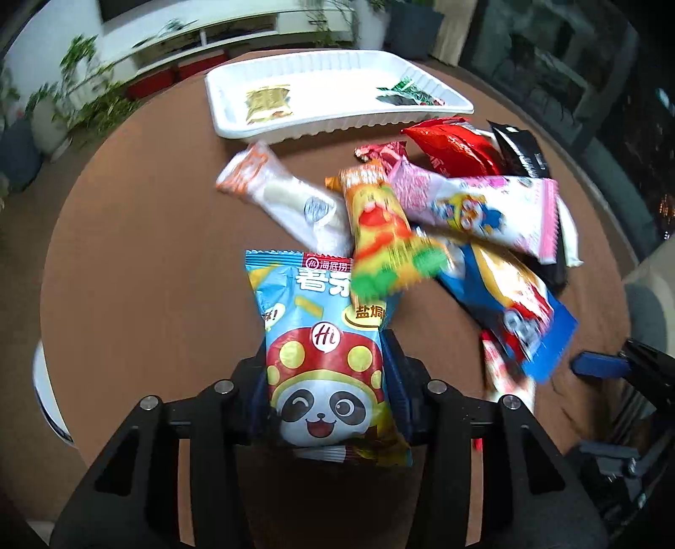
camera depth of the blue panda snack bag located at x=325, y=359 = 3 inches
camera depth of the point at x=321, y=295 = 4 inches
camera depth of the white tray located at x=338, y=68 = 11 inches
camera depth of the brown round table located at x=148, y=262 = 6 inches
